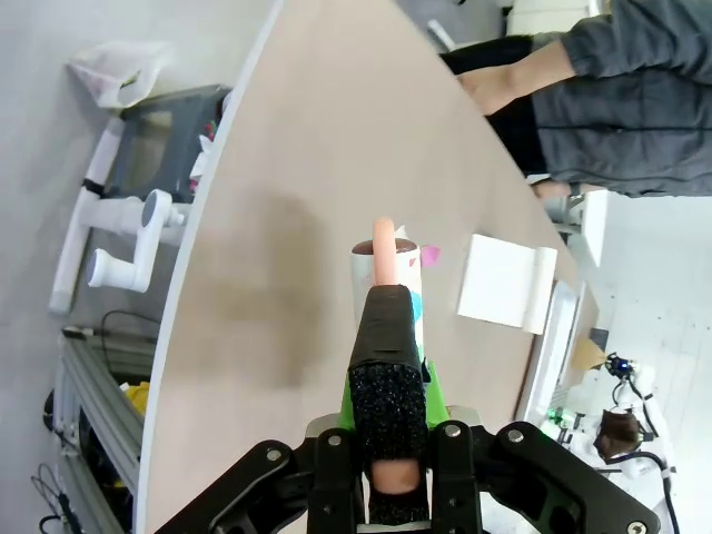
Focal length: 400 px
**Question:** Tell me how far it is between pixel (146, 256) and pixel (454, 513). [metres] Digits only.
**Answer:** 0.324

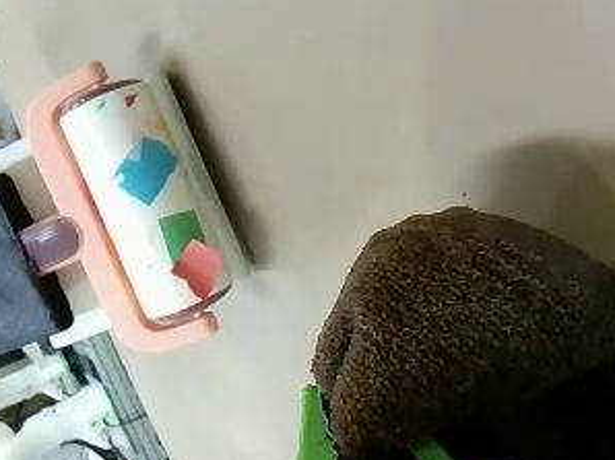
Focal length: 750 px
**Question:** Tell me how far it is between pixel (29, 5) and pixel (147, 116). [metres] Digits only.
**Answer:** 0.259

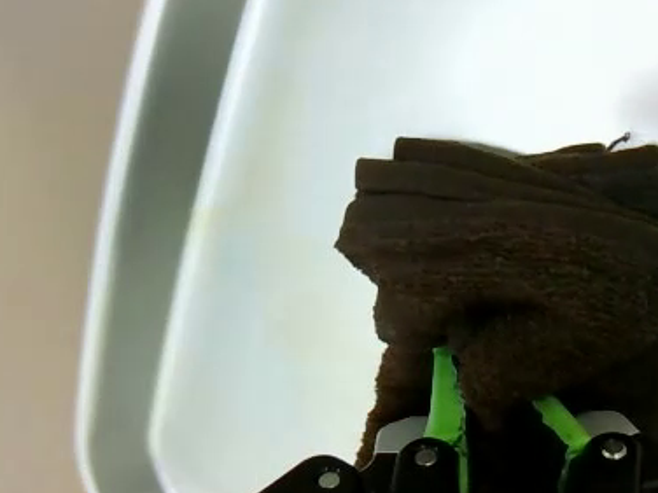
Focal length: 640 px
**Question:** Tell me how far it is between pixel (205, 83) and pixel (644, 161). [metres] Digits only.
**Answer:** 0.122

